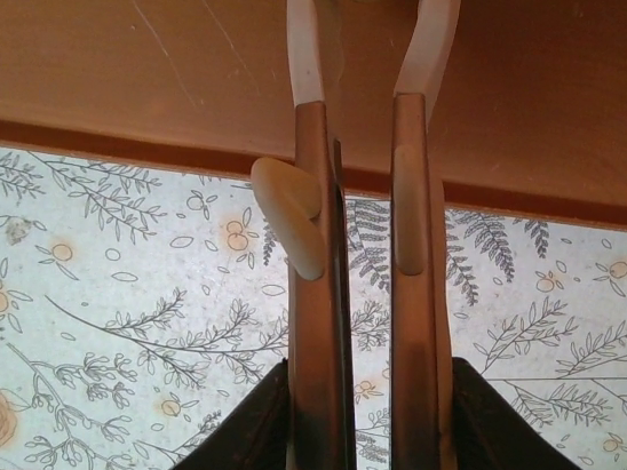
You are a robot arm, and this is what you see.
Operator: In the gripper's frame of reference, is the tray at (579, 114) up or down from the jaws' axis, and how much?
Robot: It's 3.4cm up in the gripper's frame.
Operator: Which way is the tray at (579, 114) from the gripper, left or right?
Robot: Right for the tray at (579, 114).
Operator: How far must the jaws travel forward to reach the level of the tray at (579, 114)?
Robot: The tray at (579, 114) is 10.9cm ahead.
